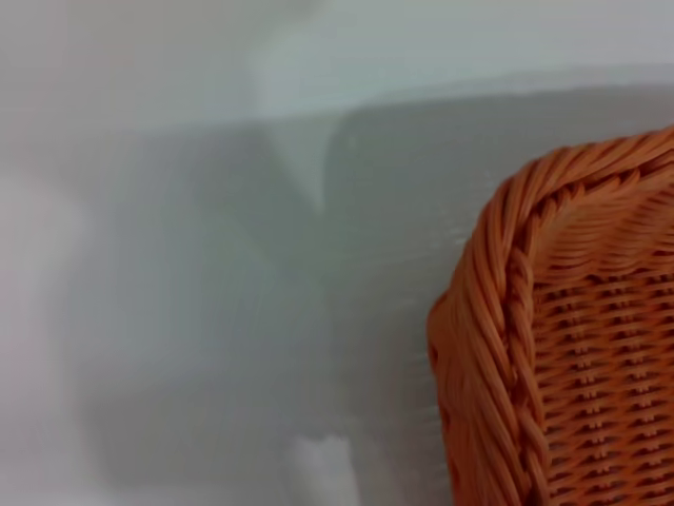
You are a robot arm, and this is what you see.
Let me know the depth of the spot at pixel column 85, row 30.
26.2cm.
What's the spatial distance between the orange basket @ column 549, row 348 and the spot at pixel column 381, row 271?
7.1cm.
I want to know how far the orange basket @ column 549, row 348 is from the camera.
24.3cm.
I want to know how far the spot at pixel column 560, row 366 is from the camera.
24.2cm.
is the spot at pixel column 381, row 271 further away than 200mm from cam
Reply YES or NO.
YES.
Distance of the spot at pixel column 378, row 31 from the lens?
27.2cm.
